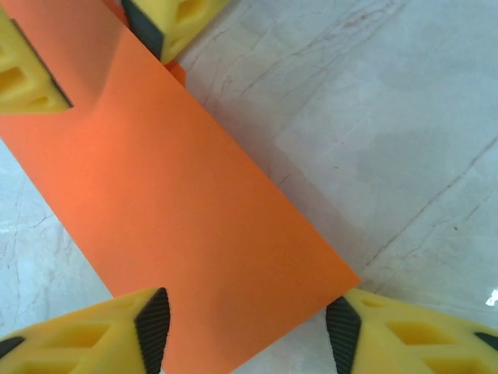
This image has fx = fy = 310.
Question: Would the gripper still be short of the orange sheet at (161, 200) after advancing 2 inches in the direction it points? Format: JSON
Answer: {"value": false}

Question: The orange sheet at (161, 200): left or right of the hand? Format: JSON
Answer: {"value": "left"}

